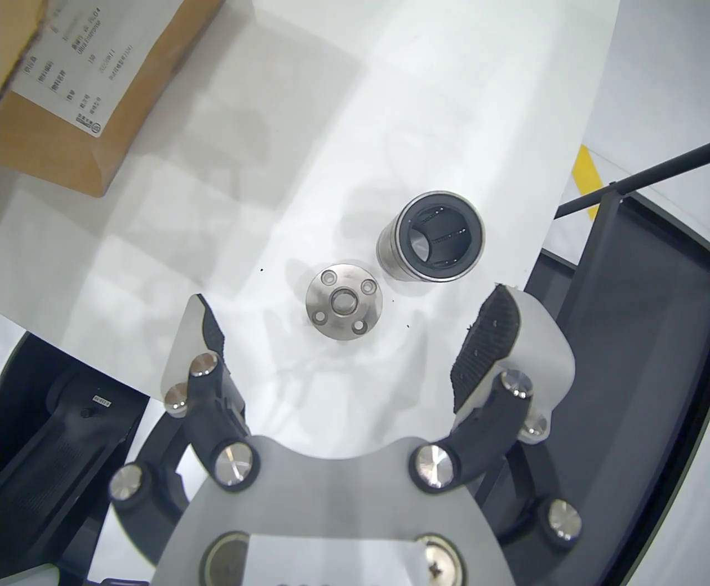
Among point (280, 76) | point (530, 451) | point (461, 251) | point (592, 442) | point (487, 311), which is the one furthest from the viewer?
point (592, 442)

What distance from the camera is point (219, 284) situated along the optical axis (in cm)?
21.5

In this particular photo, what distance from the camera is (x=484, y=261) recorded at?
215 mm

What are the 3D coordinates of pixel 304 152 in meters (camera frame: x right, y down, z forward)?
(-0.033, -0.108, 0.214)

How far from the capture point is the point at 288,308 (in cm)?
21.6

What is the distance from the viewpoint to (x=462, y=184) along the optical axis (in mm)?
214

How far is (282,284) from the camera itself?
216 mm

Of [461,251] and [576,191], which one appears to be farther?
[576,191]

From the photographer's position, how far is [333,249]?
21.5 cm

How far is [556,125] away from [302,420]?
335mm

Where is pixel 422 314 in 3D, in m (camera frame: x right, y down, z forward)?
(0.063, 0.025, 0.216)

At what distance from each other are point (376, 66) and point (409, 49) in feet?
0.110

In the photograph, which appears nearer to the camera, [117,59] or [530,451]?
[530,451]

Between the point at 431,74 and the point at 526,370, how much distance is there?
248 millimetres

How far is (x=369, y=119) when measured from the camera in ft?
0.700

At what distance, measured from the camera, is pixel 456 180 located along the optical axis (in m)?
0.214

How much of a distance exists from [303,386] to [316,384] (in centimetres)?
1.1

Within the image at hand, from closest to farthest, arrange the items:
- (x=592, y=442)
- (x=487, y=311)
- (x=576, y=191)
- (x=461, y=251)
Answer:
(x=487, y=311)
(x=461, y=251)
(x=592, y=442)
(x=576, y=191)

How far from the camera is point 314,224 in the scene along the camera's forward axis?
0.705 feet

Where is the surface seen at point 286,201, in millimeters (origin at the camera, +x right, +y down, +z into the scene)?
(-48, -68, 214)

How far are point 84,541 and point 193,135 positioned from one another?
30.28 inches

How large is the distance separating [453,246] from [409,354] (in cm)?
9.7
